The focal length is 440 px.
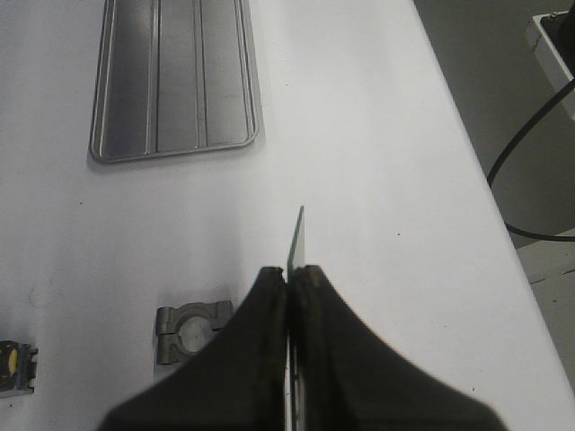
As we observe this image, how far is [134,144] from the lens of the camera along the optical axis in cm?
39.3

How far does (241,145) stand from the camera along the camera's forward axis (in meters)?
0.39

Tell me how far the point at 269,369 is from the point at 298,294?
3.2 cm

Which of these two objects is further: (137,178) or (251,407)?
(137,178)

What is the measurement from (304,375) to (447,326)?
0.25 m

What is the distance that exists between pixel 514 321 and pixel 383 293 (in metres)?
0.09

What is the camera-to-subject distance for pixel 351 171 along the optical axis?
373mm

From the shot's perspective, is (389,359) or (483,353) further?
(483,353)

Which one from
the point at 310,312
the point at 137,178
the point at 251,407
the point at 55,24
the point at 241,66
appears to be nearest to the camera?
the point at 251,407

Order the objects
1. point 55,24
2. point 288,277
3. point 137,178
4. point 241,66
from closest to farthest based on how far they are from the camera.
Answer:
point 288,277
point 137,178
point 241,66
point 55,24

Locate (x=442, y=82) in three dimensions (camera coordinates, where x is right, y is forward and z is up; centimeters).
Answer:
(14.5, 41.6, 10.7)

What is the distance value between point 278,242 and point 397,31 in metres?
0.26

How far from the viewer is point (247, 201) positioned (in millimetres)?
364

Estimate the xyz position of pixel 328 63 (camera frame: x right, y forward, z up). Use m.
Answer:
(0.039, 0.435, 0.130)

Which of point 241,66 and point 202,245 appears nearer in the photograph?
point 202,245

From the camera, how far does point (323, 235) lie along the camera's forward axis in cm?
34.6

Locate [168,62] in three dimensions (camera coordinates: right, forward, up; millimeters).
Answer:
(-119, 441, 133)

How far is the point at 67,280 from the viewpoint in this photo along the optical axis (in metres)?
0.34

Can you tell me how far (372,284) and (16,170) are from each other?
0.32 metres

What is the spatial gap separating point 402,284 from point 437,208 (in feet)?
0.23

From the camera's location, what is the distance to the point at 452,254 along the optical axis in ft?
1.09

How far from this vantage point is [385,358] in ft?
0.24

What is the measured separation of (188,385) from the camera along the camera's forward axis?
65mm
